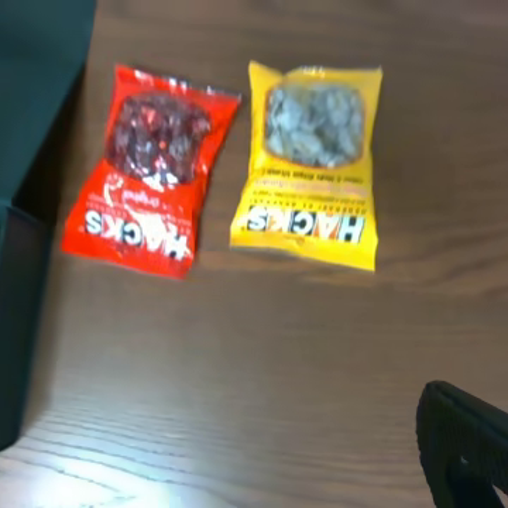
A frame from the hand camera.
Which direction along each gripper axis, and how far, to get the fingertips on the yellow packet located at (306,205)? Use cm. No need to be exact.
9 cm right; 4 cm down; 27 cm forward.
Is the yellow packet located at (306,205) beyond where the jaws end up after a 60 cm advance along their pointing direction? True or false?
False.
